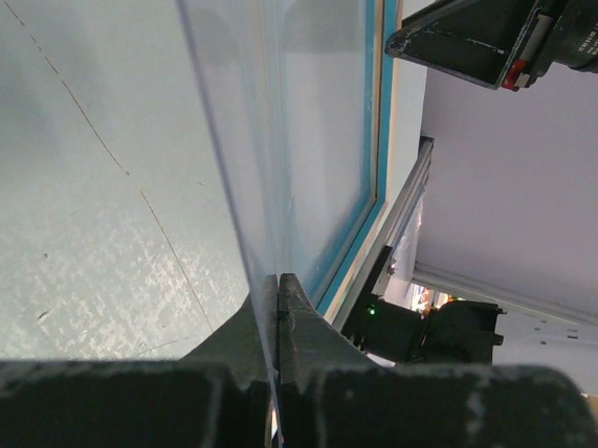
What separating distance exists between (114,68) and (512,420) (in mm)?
136

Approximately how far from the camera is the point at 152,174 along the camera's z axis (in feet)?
0.519

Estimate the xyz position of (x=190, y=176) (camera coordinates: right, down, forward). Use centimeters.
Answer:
(-4.4, -1.9, 17.8)

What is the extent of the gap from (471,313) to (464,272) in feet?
1.279

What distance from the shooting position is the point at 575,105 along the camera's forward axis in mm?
574

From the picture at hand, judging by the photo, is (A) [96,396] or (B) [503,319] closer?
(A) [96,396]

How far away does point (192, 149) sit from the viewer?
174mm

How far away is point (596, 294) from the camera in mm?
757

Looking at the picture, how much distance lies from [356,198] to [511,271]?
0.523 metres

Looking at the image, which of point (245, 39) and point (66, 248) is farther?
point (245, 39)

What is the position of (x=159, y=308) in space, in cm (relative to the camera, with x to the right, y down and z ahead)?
(-5.7, 3.4, 18.1)

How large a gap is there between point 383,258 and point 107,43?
0.461 meters

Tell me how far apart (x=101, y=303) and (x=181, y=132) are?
0.221 feet

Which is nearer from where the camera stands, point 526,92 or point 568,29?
point 568,29

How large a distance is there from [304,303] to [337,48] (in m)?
0.213

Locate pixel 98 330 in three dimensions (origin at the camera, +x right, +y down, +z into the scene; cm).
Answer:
(-7.0, 3.7, 15.3)

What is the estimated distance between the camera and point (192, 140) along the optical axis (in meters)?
0.173

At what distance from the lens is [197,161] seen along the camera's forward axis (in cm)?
18.0

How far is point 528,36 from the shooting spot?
0.948 feet

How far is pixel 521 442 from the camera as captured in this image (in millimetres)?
29

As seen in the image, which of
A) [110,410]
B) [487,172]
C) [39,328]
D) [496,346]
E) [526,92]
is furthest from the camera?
[487,172]

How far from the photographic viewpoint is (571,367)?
41.8 cm

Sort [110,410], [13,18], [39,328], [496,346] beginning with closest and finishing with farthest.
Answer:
[110,410], [13,18], [39,328], [496,346]
